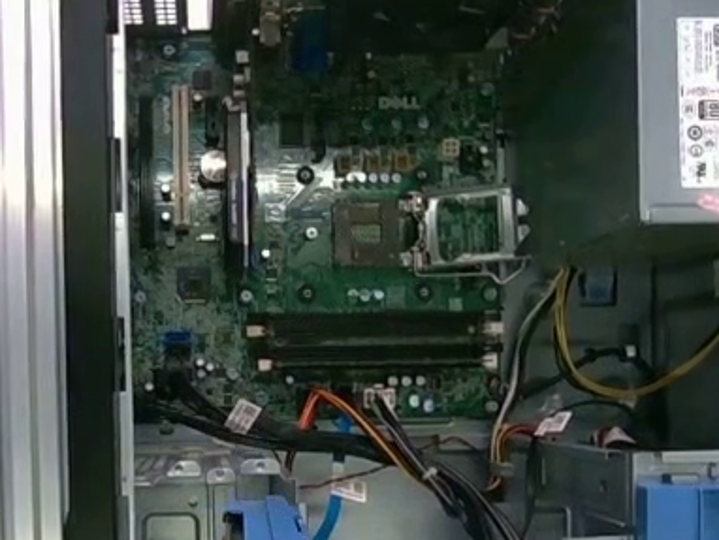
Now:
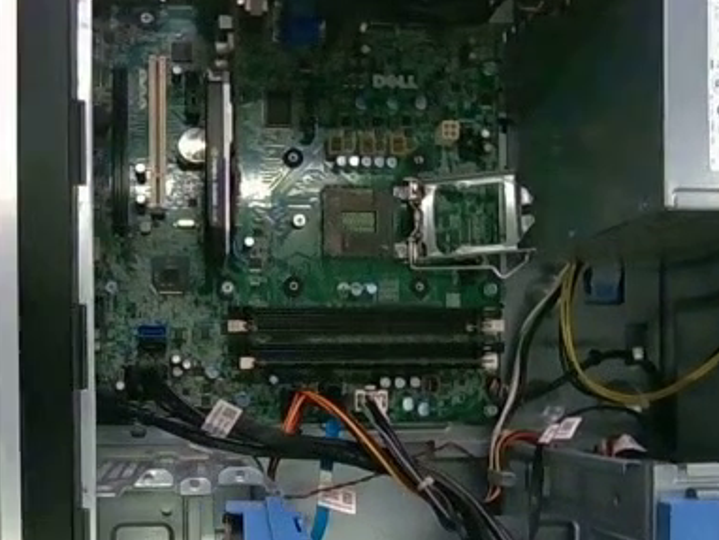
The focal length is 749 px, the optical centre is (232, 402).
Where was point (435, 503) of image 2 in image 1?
[439, 491]
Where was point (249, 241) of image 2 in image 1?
[266, 253]
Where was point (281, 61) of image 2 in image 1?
[293, 86]
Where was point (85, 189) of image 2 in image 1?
[122, 211]
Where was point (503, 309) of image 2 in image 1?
[503, 312]
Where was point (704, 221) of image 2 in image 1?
[682, 231]
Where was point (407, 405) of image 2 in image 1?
[413, 402]
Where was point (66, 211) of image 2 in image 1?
[105, 230]
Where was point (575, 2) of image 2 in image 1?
[562, 31]
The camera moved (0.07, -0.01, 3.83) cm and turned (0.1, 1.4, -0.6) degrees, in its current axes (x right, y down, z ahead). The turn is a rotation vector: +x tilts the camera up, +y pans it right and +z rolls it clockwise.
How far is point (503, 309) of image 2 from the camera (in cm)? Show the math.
In image 1: (503, 312)
Lens distortion: small
Corrected for the turn = (503, 312) rotated by (-0.1, -1.4, 0.6) degrees = (483, 317)
Disparity in x = 483 - 503 = -20 px
Pixels from centre = 483 - 232 = 251 px
Depth = (focal length × move right - pixels from centre × move ahead) / disparity = (749 × 0.07 - 251 × 3.83) / (-20) = (52.43 - 961.33) / (-20) = -908.9 / (-20) = 45.4 cm
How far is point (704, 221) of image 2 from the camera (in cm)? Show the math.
In image 1: (682, 231)
Lens distortion: too large to triangulate
Depth ≈ 32.8 cm
